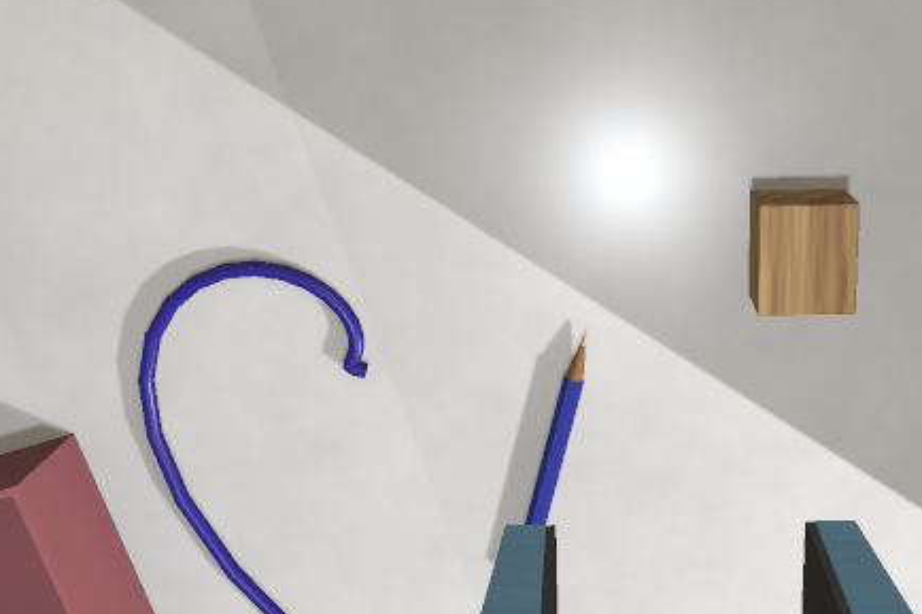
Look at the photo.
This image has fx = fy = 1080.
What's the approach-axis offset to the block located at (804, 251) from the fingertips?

Around 29.8 centimetres to go.

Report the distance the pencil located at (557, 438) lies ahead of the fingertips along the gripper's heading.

Around 31.8 centimetres forward.

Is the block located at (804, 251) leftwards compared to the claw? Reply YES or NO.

NO

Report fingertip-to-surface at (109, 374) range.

Approximately 41.0 centimetres.

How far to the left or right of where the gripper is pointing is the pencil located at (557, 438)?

2.2 centimetres left or so.

